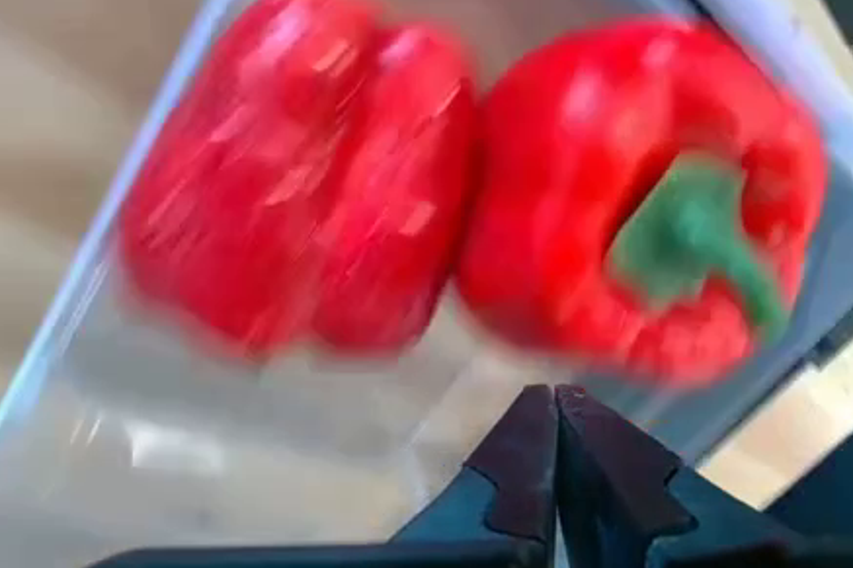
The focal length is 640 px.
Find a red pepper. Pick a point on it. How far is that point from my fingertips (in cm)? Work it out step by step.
Where the fingertips would meet: pixel (563, 414), depth ≈ 10.9 cm
Red pepper: pixel (654, 166), depth ≈ 11.2 cm
Ahead = object depth − fingertip depth = 11.2 − 10.9 = 0.3 cm
Right of the fingertips ≈ 1.7 cm
Down from the fingertips ≈ -4.3 cm
Total distance = √(ahead² + right² + down²) = √(0.3² + 1.7² + (-4.3)²) = 4.6 cm
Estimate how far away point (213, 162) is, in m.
0.103
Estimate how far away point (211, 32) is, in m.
0.146
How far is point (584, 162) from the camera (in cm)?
11.0
